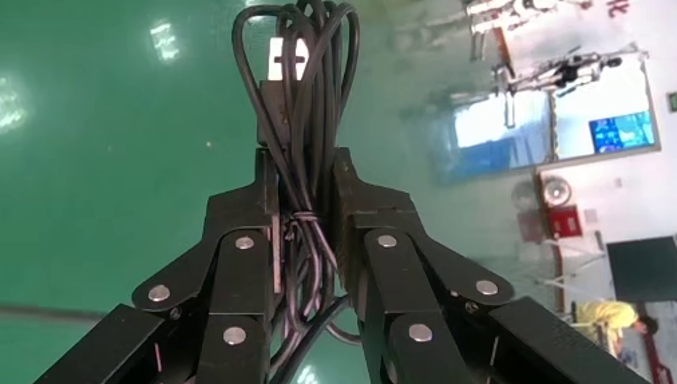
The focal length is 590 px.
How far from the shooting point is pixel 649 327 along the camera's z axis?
5.987m

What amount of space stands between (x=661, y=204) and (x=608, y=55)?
1.757 m

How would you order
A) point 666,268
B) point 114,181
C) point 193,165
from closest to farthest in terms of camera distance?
point 114,181 < point 193,165 < point 666,268

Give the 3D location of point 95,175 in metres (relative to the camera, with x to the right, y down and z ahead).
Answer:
(-0.294, -0.019, 0.677)

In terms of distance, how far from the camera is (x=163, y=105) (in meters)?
0.822

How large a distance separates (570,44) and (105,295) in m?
6.112

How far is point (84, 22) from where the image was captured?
2.296 feet

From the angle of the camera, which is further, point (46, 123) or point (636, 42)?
point (636, 42)

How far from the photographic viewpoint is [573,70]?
5945mm

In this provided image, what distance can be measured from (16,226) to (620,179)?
6.769 m

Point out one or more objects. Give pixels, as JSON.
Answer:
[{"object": "coiled mouse cord", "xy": [300, 90]}]

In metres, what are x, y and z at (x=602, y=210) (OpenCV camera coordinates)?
(2.811, 0.192, 6.674)

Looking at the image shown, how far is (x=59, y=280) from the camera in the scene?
60.4 cm

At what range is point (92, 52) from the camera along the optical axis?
70.5 centimetres

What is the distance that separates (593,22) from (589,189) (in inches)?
70.01

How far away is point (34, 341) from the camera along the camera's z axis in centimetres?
56.6

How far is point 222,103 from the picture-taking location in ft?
3.193

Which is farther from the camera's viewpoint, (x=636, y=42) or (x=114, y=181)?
(x=636, y=42)
